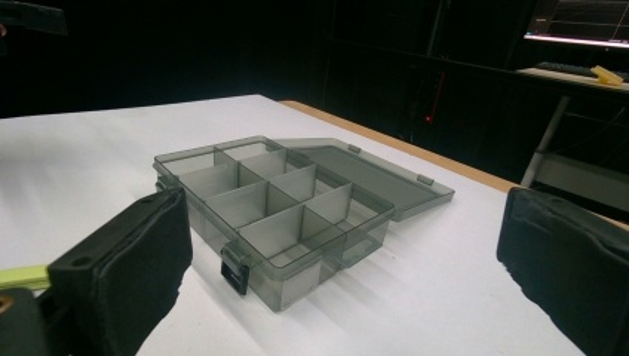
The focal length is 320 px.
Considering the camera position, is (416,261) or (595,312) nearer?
(595,312)

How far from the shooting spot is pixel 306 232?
26.5cm

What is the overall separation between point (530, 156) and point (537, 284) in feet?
6.162

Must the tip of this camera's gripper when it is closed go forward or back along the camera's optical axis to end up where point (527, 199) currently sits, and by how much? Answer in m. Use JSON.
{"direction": "back", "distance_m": 0.034}

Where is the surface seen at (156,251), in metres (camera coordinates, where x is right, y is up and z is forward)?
(-0.035, -0.016, 0.071)

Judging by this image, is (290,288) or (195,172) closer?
(290,288)

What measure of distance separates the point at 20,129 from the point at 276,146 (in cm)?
35.3

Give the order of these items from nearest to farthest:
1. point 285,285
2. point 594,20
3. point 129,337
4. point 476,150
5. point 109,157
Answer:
point 129,337, point 285,285, point 109,157, point 594,20, point 476,150

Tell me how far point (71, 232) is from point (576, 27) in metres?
1.736

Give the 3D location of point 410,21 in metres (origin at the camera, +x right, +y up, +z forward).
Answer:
(0.443, 0.720, 1.478)

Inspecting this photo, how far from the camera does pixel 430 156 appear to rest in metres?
0.533

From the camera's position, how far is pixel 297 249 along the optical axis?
26.8 centimetres

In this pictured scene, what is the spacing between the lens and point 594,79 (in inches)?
41.33

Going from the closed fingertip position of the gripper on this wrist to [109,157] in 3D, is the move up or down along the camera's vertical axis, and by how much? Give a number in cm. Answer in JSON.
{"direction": "up", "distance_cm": 3.0}

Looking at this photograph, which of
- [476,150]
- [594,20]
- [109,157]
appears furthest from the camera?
[476,150]

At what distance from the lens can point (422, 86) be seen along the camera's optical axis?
1.769 metres

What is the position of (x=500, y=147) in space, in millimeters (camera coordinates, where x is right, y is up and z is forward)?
(991, 160, 1704)

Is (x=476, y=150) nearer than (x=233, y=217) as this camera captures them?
No

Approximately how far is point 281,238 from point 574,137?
1.775m

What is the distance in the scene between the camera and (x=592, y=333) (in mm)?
65

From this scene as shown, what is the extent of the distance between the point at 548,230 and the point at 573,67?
1.550 m

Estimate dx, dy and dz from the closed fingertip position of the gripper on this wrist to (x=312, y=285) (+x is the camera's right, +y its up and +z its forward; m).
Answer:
(-0.010, -0.070, 0.118)

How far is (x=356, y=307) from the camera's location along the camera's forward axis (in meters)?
0.228

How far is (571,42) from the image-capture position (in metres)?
1.278

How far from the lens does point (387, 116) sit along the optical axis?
1602 mm

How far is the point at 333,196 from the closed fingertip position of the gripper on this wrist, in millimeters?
175
